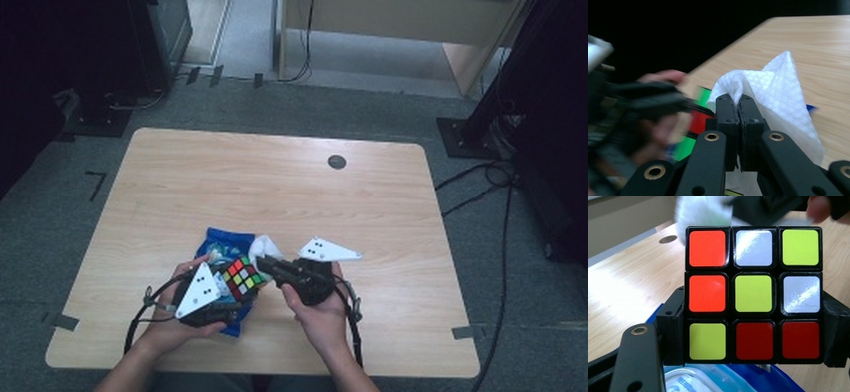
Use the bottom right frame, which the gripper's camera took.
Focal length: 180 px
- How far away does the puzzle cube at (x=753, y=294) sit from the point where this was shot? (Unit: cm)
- 7.6 cm
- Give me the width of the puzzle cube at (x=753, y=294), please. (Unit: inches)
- 2.3 in
